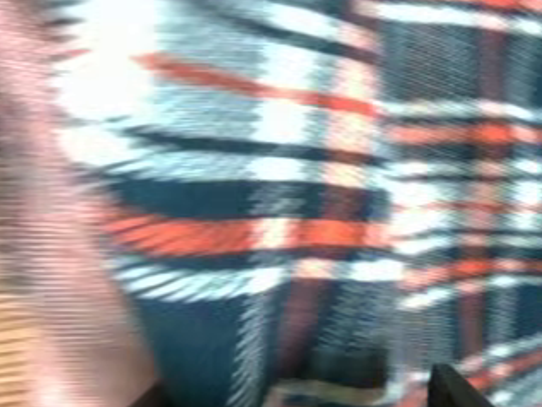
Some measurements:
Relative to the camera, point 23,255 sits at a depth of 12 cm.
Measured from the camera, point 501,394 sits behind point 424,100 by 3 cm.
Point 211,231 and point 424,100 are 6 cm apart.
